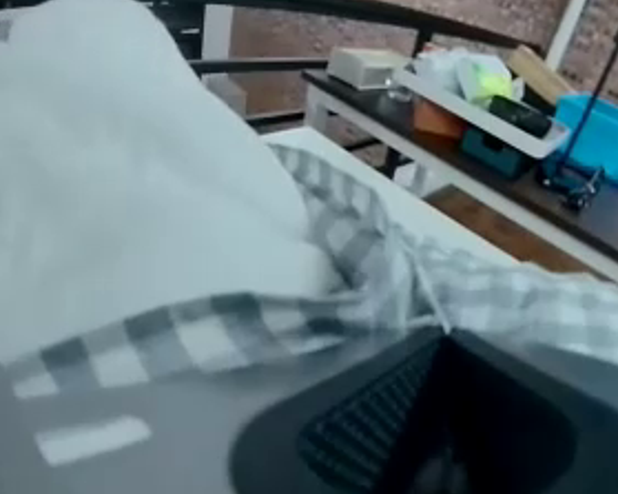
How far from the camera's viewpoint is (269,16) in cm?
472.7

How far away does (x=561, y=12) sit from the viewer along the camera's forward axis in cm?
160.5

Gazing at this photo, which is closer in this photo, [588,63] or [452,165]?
[452,165]

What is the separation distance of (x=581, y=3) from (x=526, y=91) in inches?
70.39

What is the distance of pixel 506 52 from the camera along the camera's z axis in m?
2.121

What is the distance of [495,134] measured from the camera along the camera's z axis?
518 millimetres

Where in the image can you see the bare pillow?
[65,171]

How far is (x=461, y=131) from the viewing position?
641 millimetres

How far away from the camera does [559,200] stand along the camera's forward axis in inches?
20.05

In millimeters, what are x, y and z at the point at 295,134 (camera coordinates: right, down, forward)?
(-30, -190, 572)

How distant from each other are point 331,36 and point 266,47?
165.1 centimetres

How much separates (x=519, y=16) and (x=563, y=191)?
97.91 inches

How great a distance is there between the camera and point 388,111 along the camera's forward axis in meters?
0.752

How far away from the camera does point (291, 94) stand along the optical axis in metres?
4.827

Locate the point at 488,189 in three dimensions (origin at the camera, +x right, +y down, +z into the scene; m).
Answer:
(0.337, -0.103, 0.569)

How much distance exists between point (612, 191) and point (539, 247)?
1.184m

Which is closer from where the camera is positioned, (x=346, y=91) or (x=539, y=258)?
(x=346, y=91)
